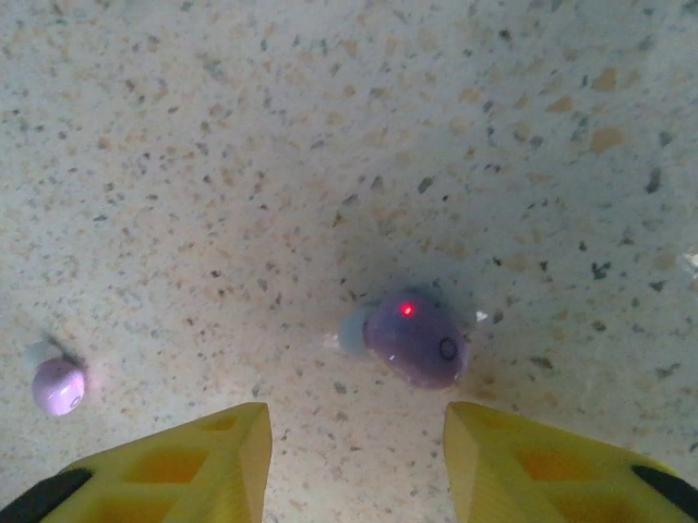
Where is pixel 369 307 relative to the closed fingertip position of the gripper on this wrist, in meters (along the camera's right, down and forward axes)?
(0.003, -0.025, 0.002)

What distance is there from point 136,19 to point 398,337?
0.084 meters

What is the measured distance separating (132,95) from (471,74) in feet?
0.243

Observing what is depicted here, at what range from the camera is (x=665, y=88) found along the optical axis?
60mm

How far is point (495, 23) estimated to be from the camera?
65 mm

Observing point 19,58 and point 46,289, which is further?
point 46,289

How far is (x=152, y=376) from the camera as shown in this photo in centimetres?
14.1

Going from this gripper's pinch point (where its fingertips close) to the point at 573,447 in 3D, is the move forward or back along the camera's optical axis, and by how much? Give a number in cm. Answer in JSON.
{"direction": "back", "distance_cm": 2.4}

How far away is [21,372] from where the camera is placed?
177 millimetres

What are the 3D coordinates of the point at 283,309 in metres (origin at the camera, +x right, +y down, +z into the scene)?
(-0.017, 0.011, 0.106)

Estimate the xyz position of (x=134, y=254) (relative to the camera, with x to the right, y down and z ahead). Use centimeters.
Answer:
(-6.0, -0.3, 11.8)

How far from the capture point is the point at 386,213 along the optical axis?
0.279 ft

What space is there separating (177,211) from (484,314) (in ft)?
0.250

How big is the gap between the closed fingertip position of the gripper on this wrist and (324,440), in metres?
0.034

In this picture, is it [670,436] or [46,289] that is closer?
[670,436]

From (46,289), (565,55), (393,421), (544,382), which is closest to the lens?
(565,55)

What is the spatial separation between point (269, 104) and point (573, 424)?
0.299 ft

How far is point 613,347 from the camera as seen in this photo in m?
0.079

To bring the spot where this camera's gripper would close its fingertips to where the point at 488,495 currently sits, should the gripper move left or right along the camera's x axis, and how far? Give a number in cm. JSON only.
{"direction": "right", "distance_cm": 2.0}

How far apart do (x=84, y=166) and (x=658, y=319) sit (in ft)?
0.439

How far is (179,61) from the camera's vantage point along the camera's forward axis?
0.286 feet

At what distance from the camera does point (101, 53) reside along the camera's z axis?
0.093m

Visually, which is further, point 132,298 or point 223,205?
point 132,298

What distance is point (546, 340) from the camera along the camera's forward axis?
8.4 cm

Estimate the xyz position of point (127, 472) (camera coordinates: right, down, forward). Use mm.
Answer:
(-34, 31, 64)

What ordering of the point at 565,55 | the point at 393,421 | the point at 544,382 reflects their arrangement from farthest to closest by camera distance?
1. the point at 393,421
2. the point at 544,382
3. the point at 565,55
